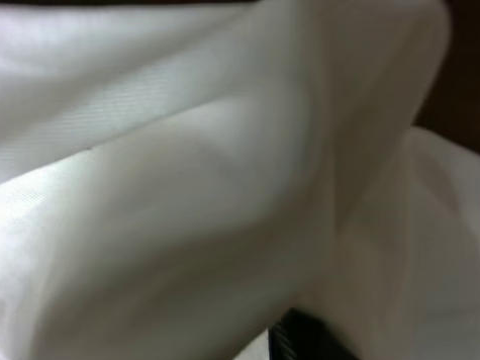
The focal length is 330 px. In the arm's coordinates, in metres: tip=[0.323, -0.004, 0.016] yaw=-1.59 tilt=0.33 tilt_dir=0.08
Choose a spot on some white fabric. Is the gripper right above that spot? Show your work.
White fabric: at (173, 185)
Going straight down, the gripper lands at: (231, 268)
Gap right in the image ≈ -0.022 m
Gap up in the image ≈ 0.031 m
Image right, in the arm's axes = (cos(yaw), sin(yaw)) = (cos(-1.59), sin(-1.59)) = (-0.019, -1.000)
Image up, in the arm's axes = (-sin(yaw), cos(yaw)) = (1.000, -0.019)
Move = gap right × image right + gap up × image up = -0.022 × (-0.019, -1.000) + 0.031 × (1.000, -0.019) = (0.031, 0.021) m
Target = tip + move = (0.323, -0.004) + (0.031, 0.021) = (0.354, 0.017) m
Distance to move = √(0.031² + 0.021²) = 0.037 m
Lined up (within 0.02 m)? 0.037 ≥ 0.02, so no
